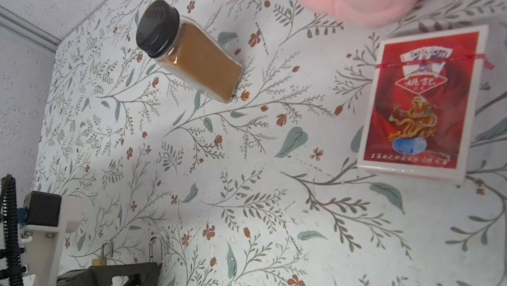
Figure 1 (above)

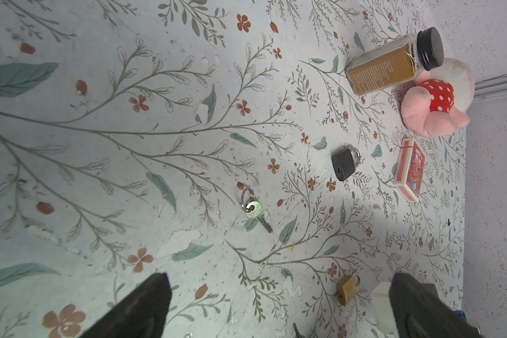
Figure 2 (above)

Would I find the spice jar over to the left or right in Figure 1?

Left

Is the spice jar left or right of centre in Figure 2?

Right

